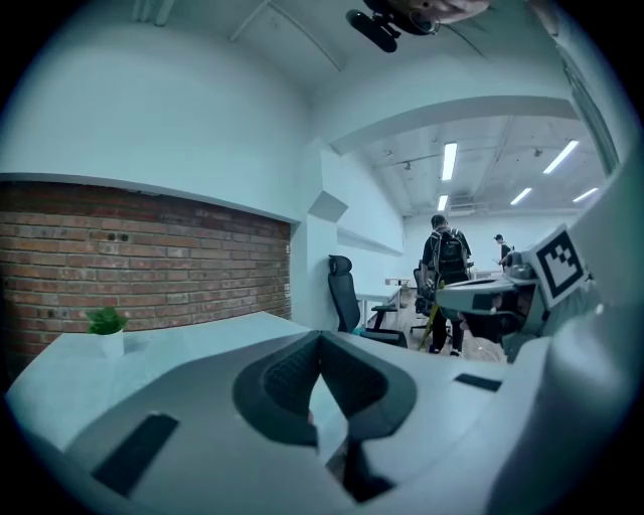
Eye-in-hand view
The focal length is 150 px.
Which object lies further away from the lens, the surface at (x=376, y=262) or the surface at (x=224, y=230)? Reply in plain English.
Comparing the surface at (x=376, y=262) with the surface at (x=224, y=230), the object at greater depth is the surface at (x=376, y=262).
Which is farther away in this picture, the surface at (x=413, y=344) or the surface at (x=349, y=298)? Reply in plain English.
In this photo, of the surface at (x=413, y=344) and the surface at (x=349, y=298), the more distant one is the surface at (x=413, y=344).
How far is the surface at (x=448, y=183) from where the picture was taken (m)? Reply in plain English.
Relative to the camera, the surface at (x=448, y=183) sits at a depth of 3.05 m.
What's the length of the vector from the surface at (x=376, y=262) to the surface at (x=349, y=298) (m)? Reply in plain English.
Taking depth into account, the surface at (x=376, y=262) and the surface at (x=349, y=298) are 1.95 m apart.
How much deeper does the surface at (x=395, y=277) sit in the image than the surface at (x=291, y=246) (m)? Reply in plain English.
Taking the surface at (x=291, y=246) as the reference, the surface at (x=395, y=277) is farther away by 3.13 m.
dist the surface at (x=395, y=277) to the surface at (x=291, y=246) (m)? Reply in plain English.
The actual distance between the surface at (x=395, y=277) and the surface at (x=291, y=246) is close to 4.07 m.
